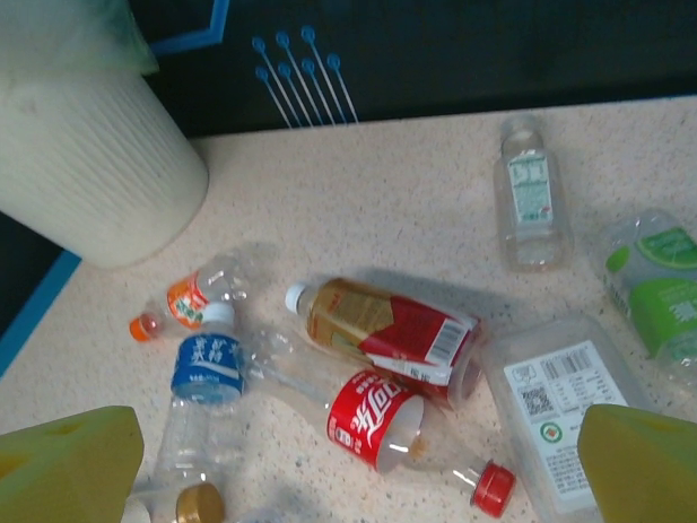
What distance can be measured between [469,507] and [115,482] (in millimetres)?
286

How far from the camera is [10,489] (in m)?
0.062

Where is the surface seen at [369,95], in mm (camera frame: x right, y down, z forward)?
(28, -214, 571)

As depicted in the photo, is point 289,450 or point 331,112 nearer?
point 289,450

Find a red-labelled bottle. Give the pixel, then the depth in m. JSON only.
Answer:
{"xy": [379, 423], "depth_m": 0.299}

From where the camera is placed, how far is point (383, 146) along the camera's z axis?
554mm

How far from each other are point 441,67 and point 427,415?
390mm

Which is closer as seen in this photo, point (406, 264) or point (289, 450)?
point (289, 450)

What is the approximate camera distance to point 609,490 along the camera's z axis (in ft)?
0.272

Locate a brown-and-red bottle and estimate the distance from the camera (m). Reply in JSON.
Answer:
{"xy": [379, 329], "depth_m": 0.337}

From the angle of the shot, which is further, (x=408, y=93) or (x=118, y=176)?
(x=408, y=93)

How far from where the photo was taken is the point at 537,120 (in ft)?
1.598

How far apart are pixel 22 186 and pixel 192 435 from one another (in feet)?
1.087

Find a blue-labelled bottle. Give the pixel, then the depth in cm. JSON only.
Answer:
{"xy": [206, 367], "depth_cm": 38.2}

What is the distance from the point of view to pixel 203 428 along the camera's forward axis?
0.368 metres

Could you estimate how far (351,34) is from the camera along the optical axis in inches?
19.97

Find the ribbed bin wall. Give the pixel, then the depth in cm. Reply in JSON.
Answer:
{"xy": [92, 171], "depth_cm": 48.5}

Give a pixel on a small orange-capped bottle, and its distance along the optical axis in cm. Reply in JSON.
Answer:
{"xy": [193, 299], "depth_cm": 44.8}

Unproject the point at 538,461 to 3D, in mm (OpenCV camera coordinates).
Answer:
(114, 120, 263)

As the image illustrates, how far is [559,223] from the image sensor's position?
0.342 metres

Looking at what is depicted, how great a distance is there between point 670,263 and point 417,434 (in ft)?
0.676

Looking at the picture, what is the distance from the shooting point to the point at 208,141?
711 mm
